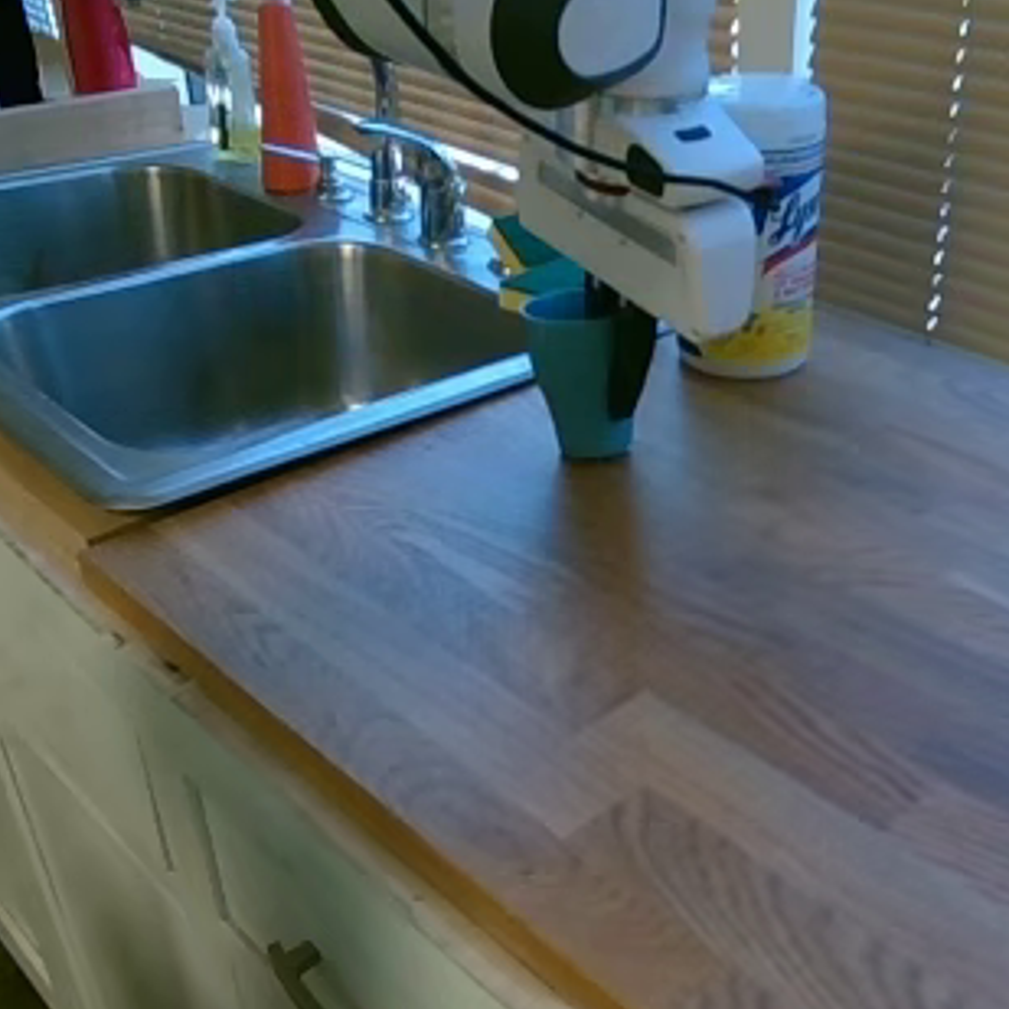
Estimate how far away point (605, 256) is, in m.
0.765
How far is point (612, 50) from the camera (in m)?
0.613
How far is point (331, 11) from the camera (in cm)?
65.0
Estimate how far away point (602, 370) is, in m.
0.827
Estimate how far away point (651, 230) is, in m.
0.723
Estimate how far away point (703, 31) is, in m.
0.682
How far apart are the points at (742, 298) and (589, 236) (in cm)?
11.6
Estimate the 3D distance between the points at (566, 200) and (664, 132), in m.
0.113
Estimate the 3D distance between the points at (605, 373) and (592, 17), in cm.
26.5
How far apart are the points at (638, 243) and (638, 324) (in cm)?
6.6
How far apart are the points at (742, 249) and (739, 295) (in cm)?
2.6
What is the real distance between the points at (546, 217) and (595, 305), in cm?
6.3
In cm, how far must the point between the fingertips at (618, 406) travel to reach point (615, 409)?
1.3
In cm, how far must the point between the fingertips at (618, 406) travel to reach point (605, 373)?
2.9
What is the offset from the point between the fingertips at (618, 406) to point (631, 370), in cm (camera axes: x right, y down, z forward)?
0.9, -1.9, -3.0
